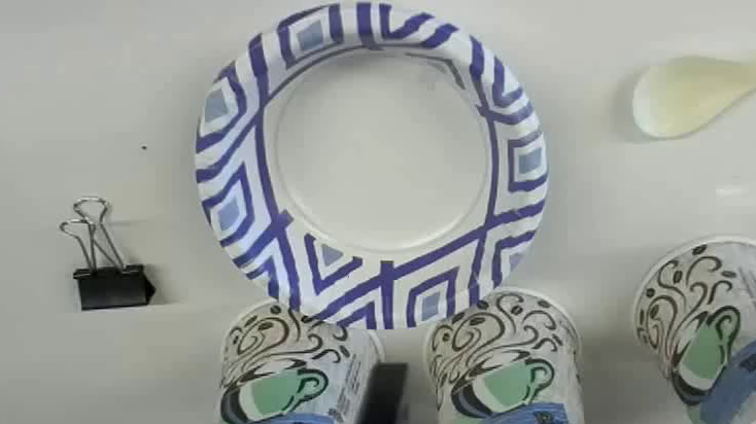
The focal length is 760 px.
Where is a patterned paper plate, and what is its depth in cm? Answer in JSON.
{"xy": [383, 238], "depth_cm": 37.6}
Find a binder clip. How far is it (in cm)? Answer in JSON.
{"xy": [113, 284], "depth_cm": 37.3}
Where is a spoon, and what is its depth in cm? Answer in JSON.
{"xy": [690, 85], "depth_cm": 33.7}
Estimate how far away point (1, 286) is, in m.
0.383
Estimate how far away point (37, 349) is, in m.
0.405
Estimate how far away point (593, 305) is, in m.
0.410
